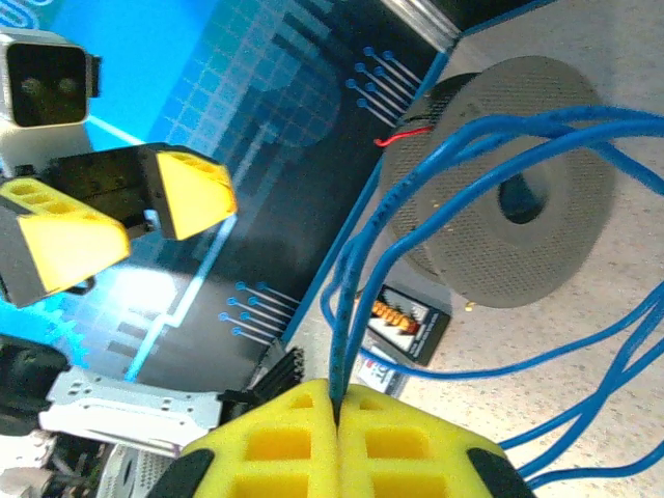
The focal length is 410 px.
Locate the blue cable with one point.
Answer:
(436, 156)

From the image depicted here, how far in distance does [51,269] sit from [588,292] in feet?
1.265

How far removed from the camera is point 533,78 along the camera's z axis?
30.2cm

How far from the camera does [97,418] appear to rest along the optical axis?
0.463 metres

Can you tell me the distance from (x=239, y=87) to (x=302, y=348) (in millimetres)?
494

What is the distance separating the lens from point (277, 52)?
2.464 feet

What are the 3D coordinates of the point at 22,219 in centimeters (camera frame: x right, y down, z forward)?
(-12.7, -1.4, 16.4)

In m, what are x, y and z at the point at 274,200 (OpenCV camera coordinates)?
(-0.118, -0.104, 0.811)

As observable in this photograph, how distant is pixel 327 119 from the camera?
0.810 meters

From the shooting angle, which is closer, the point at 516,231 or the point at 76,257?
the point at 76,257

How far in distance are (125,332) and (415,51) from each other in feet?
2.666

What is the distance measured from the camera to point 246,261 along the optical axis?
822 millimetres

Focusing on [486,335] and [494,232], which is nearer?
[494,232]

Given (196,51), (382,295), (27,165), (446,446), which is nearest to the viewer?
(446,446)

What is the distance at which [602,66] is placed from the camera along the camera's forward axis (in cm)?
45.2

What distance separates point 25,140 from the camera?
219 millimetres

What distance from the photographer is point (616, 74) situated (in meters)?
0.429

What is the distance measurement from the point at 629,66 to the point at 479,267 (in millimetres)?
297
